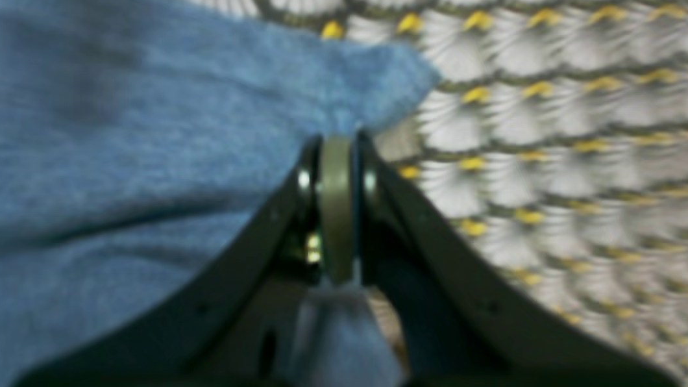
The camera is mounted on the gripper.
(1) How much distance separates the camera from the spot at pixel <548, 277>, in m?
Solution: Estimated at 0.170 m.
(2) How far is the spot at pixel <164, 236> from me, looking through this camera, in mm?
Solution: Roughly 121 mm from the viewpoint.
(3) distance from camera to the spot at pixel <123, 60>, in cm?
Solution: 11.5 cm or so.
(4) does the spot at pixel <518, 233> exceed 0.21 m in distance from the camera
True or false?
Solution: False.
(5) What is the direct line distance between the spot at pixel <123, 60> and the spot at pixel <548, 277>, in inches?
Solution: Around 7.8 in, point to point.
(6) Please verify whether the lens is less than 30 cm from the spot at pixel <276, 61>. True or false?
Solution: True.
